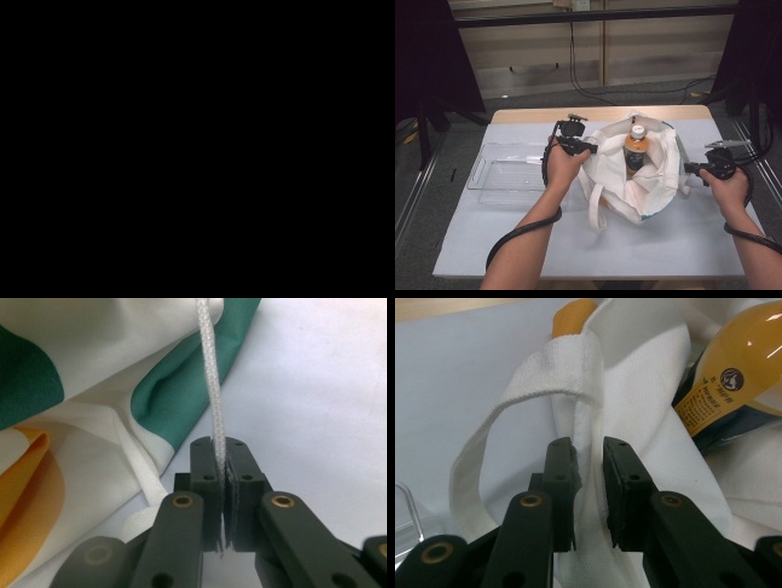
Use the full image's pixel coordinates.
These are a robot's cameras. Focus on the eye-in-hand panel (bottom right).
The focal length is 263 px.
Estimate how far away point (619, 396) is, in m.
0.154
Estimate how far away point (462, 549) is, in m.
0.058
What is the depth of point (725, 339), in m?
0.126
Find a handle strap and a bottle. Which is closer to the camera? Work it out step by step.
Handle strap: pixel (547, 371), depth ≈ 8.9 cm
Bottle: pixel (747, 377), depth ≈ 11.7 cm
Comparison: 8.9 < 11.7
Closer to the camera: handle strap
